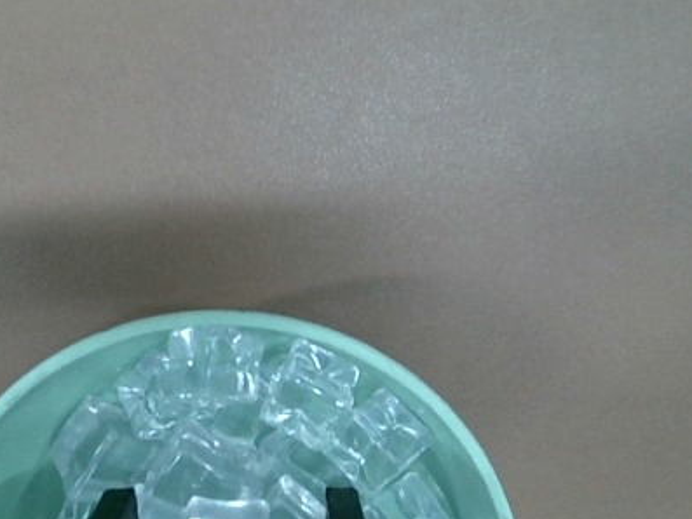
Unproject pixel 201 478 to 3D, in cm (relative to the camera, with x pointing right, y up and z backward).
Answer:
(-3.8, -5.7, -17.2)

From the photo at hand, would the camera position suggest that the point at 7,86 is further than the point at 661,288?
No

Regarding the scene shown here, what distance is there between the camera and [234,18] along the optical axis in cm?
18.4

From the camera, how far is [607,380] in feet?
0.678

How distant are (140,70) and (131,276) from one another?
2.27 inches

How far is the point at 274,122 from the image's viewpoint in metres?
0.188

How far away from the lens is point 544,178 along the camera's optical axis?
7.78 inches

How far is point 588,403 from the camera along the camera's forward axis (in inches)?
8.14

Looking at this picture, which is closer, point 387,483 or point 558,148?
point 387,483

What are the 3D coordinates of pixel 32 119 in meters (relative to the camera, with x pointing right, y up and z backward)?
(-0.088, 0.039, -0.181)

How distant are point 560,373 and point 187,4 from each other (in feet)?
0.492

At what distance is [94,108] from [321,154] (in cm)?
6.4

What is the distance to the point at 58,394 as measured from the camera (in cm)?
16.1

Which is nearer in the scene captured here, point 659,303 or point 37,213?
point 37,213

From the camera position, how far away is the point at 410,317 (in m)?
0.198

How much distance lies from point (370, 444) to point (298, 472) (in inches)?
0.79

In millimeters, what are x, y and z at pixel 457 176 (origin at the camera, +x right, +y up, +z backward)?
(31, 23, -195)

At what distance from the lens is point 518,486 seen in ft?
0.681

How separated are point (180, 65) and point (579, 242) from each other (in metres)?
0.124

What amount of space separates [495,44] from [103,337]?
0.130 m

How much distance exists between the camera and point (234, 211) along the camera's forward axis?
190 millimetres
